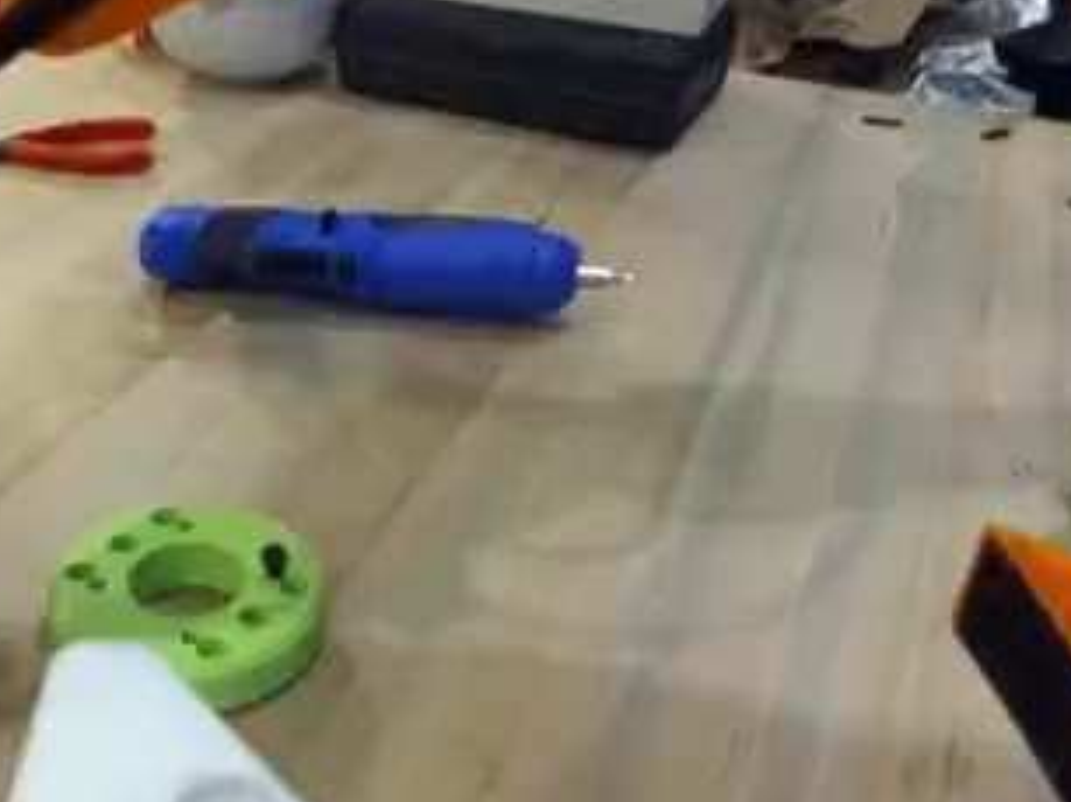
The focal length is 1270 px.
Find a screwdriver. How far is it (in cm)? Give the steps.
Pixel: (362, 257)
Endpoints: (137, 253), (619, 275)
Size in pixels = sqrt((619 - 137)^2 + (275 - 253)^2) = 483 px
Real size ≈ 23.5 cm
Distance = focal length * real size / size in pixels = 1270 * 23.5 / 483 = 61.8 cm
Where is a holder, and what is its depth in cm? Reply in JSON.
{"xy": [99, 607], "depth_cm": 39.6}
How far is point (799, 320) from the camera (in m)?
0.615
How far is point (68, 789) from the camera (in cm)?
13.4
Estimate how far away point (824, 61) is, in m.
1.442
